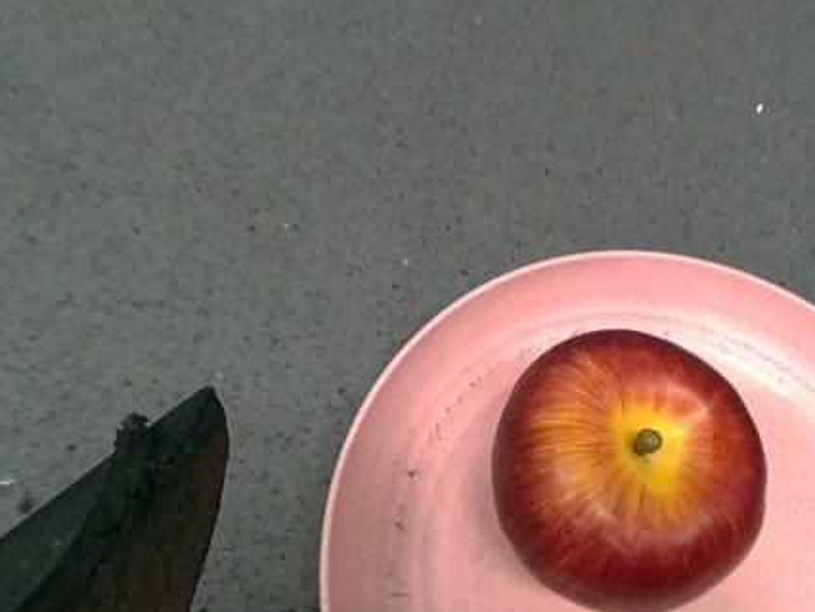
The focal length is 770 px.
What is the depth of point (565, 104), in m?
0.383
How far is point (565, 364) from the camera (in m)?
0.216
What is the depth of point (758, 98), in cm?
40.2
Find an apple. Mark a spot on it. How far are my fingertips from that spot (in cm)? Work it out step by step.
Where the fingertips would meet: pixel (545, 421), depth ≈ 10.2 cm
Apple: pixel (628, 465), depth ≈ 20.0 cm
Forward = object depth − fingertip depth = 20.0 − 10.2 = 9.8 cm
Right of the fingertips ≈ 3.2 cm
Down from the fingertips ≈ 3.0 cm
Total distance = √(forward² + right² + down²) = √(9.8² + 3.2² + 3.0²) = 10.7 cm
